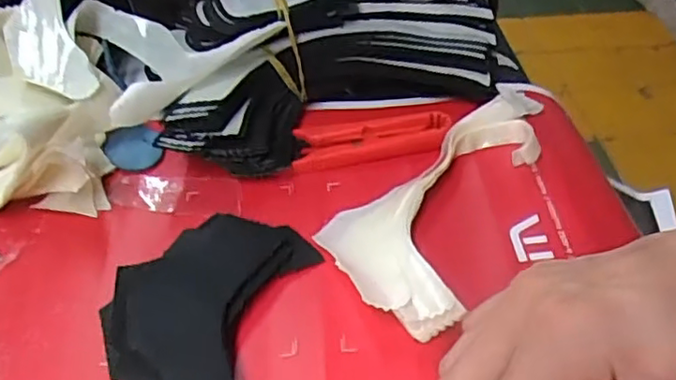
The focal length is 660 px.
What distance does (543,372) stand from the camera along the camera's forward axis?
189 millimetres

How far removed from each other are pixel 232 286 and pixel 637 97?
5.530 feet

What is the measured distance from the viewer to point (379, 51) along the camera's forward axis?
1.221 feet

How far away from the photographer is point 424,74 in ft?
1.234

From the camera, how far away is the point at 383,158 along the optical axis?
0.353 metres

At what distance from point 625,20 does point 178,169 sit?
81.06 inches

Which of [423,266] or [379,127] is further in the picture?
[379,127]

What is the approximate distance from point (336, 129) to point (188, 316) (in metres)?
0.140

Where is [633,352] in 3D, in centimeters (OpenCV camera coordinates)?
(8.2, 4.5, 18.3)

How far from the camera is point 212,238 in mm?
296

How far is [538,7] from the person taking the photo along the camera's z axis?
2.472 meters

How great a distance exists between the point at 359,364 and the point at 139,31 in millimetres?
231

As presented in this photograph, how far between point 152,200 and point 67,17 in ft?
0.376

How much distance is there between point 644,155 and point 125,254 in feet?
4.979

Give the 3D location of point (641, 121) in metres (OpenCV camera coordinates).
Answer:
(0.757, -0.172, 1.650)

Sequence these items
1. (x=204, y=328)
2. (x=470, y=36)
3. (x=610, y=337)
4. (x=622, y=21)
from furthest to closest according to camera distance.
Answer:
(x=622, y=21), (x=470, y=36), (x=204, y=328), (x=610, y=337)

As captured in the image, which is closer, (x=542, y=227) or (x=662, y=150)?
(x=542, y=227)

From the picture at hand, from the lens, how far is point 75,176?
30.7 centimetres

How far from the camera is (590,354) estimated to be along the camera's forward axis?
185 mm

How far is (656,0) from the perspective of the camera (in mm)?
2330

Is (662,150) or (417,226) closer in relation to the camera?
(417,226)

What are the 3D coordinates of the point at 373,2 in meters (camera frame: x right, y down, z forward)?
(0.022, -0.117, 0.413)

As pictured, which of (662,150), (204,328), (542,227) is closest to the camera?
(204,328)
